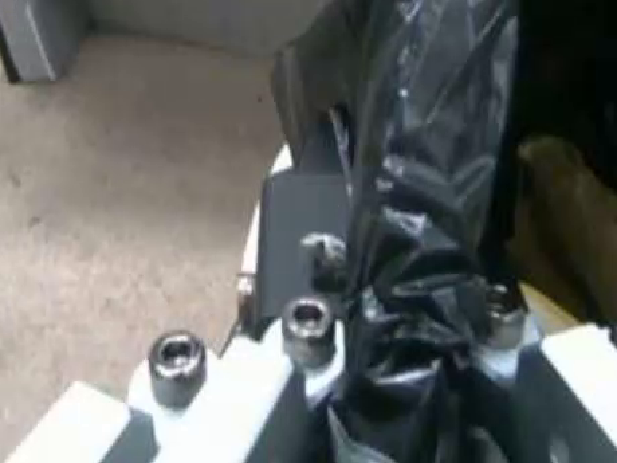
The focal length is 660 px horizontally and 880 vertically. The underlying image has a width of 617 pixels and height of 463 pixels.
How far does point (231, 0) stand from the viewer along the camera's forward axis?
736 mm

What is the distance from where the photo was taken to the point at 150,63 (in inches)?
30.81

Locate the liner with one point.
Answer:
[450,55]

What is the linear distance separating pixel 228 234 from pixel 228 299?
63 mm

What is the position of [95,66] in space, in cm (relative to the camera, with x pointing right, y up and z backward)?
(-26.5, 15.3, -79.0)

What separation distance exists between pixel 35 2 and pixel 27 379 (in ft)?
1.174

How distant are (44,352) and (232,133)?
0.254 meters

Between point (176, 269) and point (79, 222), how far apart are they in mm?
120

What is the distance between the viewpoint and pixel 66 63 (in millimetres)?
789

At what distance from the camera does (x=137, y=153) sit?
0.683 metres

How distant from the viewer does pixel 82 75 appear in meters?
0.781

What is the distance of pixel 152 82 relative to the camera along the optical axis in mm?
759

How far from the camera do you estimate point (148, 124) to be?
71.4 cm

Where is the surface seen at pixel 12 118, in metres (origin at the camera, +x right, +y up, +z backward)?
(-0.347, 0.098, -0.743)

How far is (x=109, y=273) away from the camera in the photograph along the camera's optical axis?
587 millimetres
